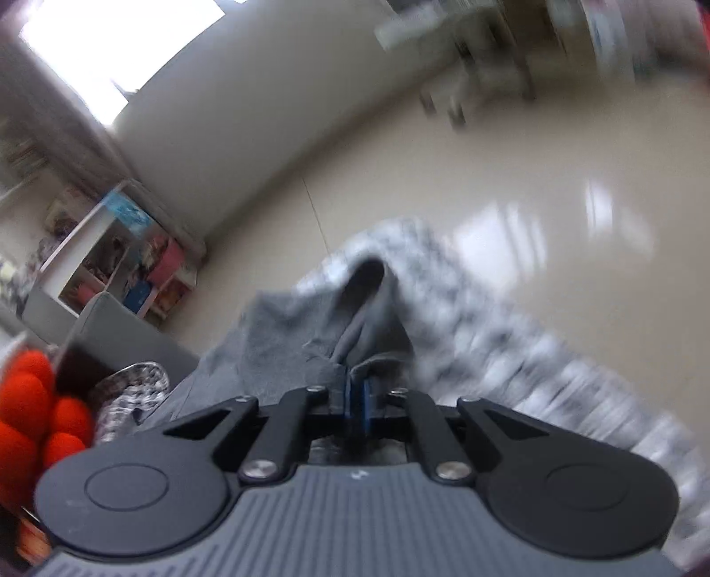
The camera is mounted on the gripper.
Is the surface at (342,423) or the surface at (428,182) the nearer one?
The surface at (342,423).

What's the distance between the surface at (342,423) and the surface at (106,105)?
Approx. 226 centimeters.

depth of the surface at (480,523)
Approx. 4 centimeters.

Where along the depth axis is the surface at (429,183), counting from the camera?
Approx. 126 centimeters.

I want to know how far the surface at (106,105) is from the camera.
Approx. 130 centimeters.

